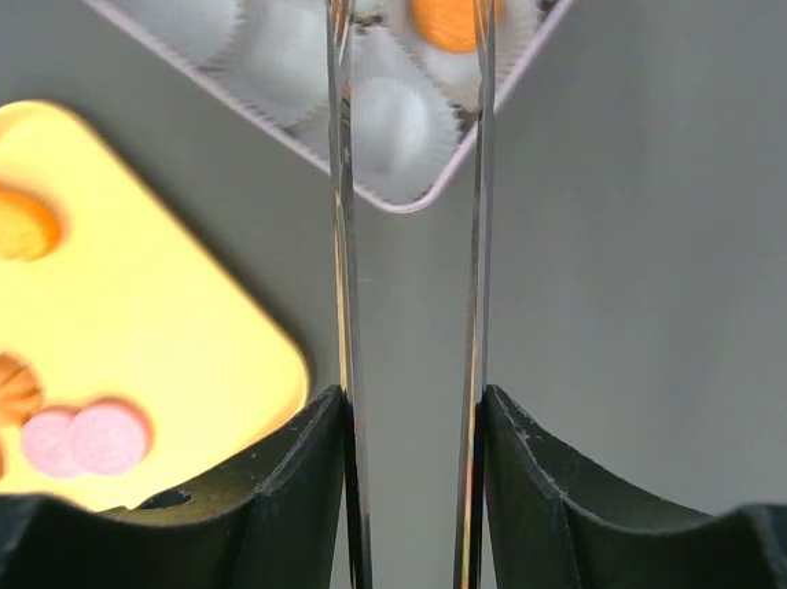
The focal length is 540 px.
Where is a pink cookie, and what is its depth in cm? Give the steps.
Location: (107, 434)
Opposite edges: (70, 439), (149, 439)
Apparent size = 149 − 70 = 79 px
Actual size ≈ 4.6 cm
Depth = focal length × actual size ÷ apparent size = 540 × 4.6 ÷ 79 = 31.4 cm
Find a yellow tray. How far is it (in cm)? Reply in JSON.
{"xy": [129, 315], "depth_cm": 30.1}
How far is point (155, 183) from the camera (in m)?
0.287
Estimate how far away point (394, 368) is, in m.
0.310
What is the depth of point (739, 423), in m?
0.319
